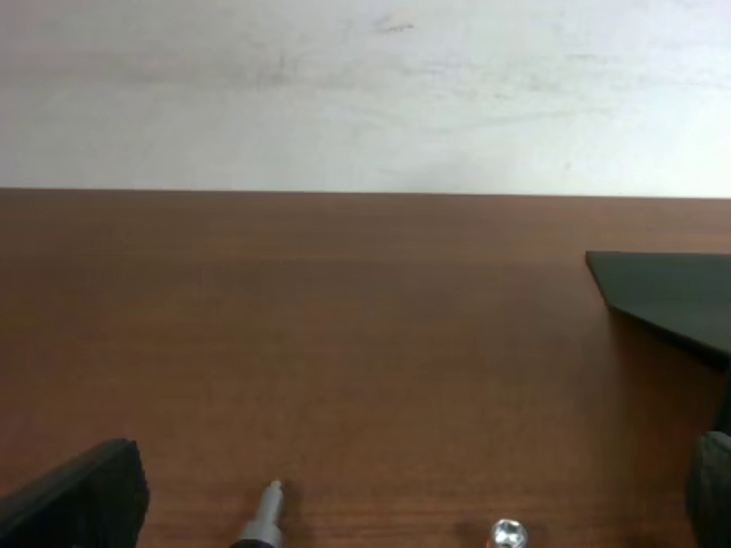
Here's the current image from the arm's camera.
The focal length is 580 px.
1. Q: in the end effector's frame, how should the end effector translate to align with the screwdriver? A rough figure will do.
3 inches left and 6 inches down should do it.
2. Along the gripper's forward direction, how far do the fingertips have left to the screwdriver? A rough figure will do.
4 inches ahead.
